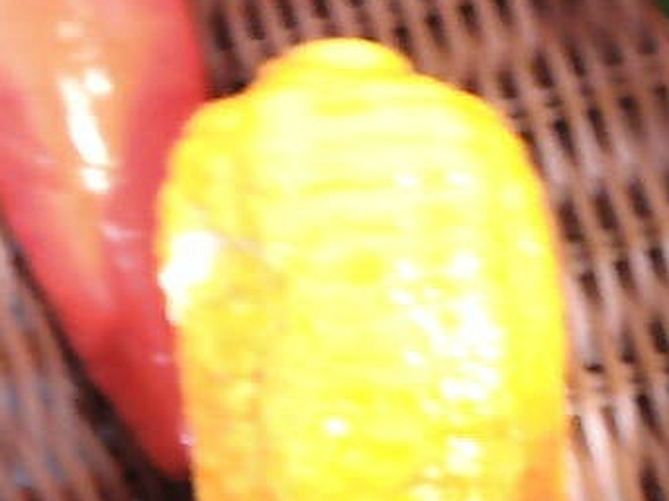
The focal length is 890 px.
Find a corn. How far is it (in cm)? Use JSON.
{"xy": [360, 272], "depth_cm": 9.0}
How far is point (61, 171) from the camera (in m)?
0.115
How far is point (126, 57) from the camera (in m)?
0.112
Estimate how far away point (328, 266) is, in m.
0.090
